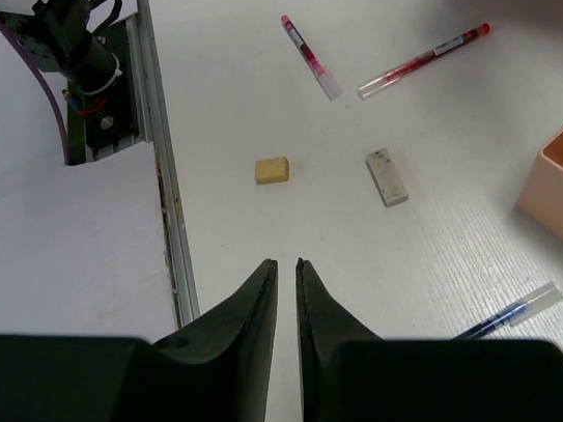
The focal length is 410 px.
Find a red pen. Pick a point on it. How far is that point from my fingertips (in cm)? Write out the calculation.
Where the fingertips would meet: at (286, 270), depth: about 14.9 cm
Red pen: at (390, 78), depth: about 41.7 cm
Forward = object depth - fingertip depth = 41.7 - 14.9 = 26.8 cm
Right of the fingertips: about 9.5 cm
Down from the fingertips: about -16.7 cm
Total distance = sqrt(forward^2 + right^2 + down^2) = sqrt(26.8^2 + 9.5^2 + (-16.7)^2) = 33.0 cm
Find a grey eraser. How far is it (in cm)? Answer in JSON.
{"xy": [388, 179], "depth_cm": 37.0}
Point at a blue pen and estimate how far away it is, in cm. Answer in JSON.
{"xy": [542, 299], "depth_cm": 30.7}
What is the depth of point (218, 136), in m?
0.458
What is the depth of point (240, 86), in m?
0.476
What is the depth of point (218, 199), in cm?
42.8
